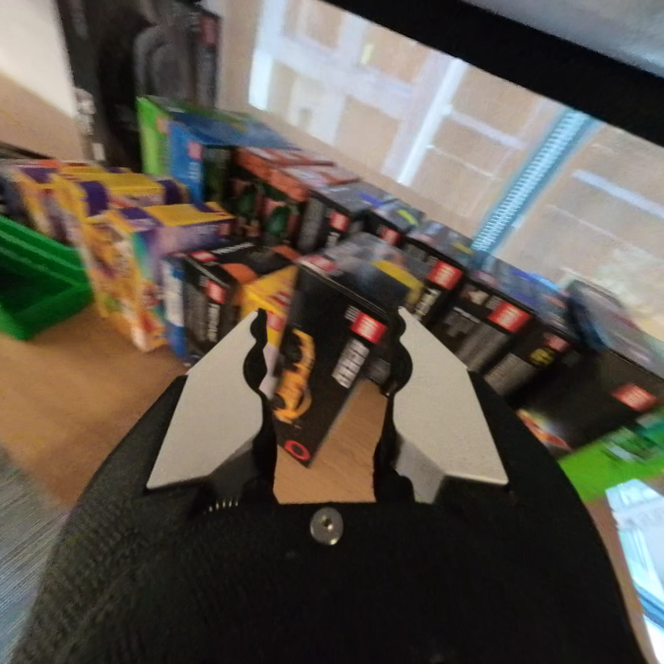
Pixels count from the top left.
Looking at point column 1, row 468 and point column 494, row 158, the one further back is point column 1, row 468.
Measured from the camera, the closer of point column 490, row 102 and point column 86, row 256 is point column 86, row 256.
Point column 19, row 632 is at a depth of 589 mm.
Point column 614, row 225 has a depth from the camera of 438 mm.
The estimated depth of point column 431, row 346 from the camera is 103 mm.
